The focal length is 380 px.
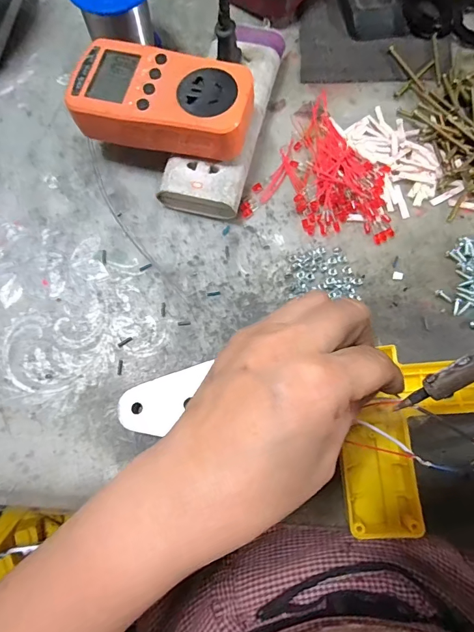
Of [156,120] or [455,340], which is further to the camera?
[455,340]

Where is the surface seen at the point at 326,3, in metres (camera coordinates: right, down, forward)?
(0.085, -0.298, 0.363)

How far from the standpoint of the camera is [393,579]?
0.310 m

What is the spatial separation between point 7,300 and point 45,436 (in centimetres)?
10.7

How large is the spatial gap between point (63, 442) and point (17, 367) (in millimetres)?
64

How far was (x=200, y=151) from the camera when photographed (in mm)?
276

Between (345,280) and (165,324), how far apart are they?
5.61 inches

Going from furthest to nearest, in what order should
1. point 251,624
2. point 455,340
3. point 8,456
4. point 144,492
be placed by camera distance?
point 251,624
point 455,340
point 8,456
point 144,492

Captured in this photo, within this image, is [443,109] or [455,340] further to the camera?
[443,109]

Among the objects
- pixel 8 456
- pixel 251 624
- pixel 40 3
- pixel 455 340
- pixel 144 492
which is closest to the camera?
pixel 144 492

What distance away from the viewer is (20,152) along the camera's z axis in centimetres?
31.8

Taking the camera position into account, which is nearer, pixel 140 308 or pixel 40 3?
pixel 140 308

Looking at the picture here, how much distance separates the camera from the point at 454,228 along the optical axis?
31.2 cm

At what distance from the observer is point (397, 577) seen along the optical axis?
310mm

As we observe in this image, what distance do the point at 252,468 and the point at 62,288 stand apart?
0.219 m

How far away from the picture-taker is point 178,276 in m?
0.294

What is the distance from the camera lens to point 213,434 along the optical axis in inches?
5.92

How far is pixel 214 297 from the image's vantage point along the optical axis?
0.292 meters

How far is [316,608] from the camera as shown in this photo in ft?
1.031

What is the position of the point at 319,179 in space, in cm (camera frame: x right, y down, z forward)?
(6.7, -11.1, 30.9)

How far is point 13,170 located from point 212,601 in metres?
0.406

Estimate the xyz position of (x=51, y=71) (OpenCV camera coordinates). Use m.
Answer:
(-0.166, -0.219, 0.340)

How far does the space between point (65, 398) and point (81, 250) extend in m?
0.114
